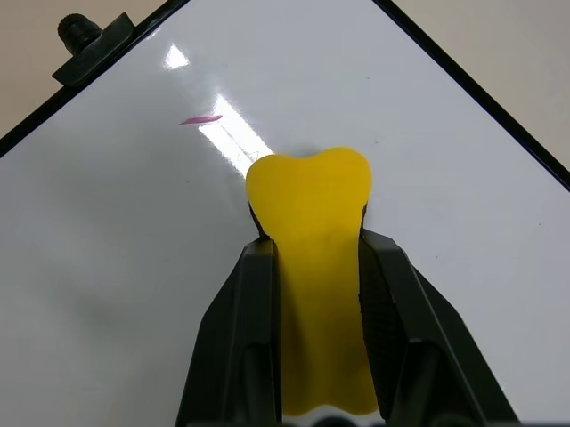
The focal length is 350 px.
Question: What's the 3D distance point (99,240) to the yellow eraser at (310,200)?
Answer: ~6.5 centimeters

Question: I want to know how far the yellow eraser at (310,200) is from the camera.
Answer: ~9.6 centimeters

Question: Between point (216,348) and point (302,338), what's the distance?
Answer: ~3.1 centimeters

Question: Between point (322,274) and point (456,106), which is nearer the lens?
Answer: point (322,274)

